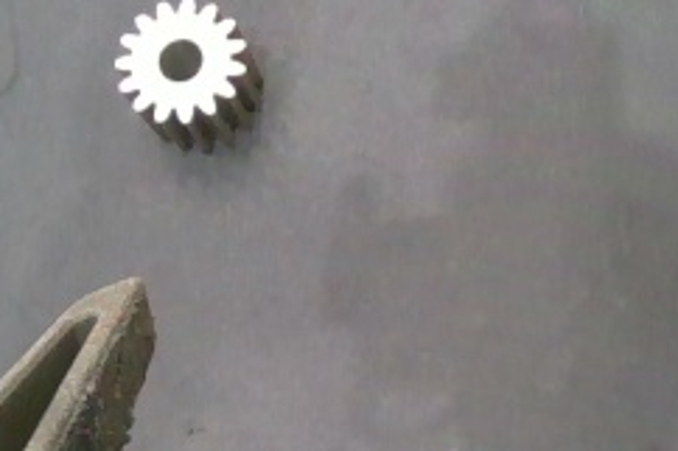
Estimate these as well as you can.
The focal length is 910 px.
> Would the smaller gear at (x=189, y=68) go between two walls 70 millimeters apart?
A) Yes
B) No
A
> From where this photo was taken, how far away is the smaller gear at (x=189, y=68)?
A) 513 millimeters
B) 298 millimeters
B
